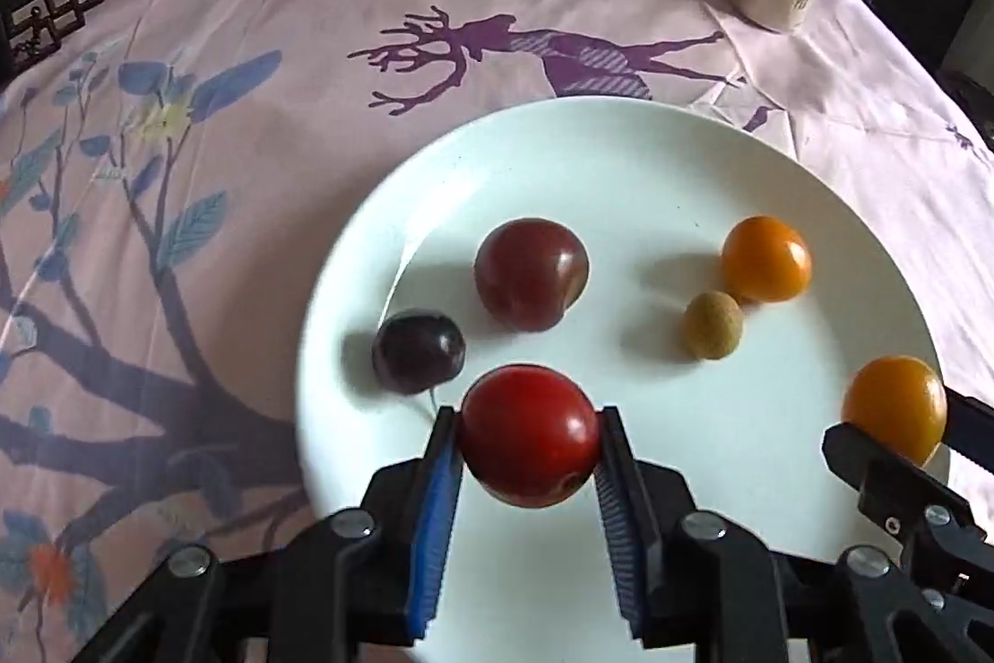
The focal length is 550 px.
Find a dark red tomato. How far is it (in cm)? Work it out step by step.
Pixel: (527, 425)
Edges: (459, 436), (598, 436)
Span in the image = 598 - 459 = 139 px
Actual span ≈ 2.8 cm
Distance = focal length * actual span / span in the image = 550 * 2.8 / 139 = 11.1 cm
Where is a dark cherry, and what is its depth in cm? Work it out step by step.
Pixel: (418, 348)
Edges: (372, 352), (465, 352)
Span in the image = 465 - 372 = 93 px
Actual span ≈ 3.0 cm
Distance = focal length * actual span / span in the image = 550 * 3.0 / 93 = 17.7 cm
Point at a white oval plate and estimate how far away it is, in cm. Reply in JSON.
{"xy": [652, 187], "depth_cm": 24.7}
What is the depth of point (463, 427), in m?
0.11
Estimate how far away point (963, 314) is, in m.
0.25
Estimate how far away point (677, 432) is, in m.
0.19
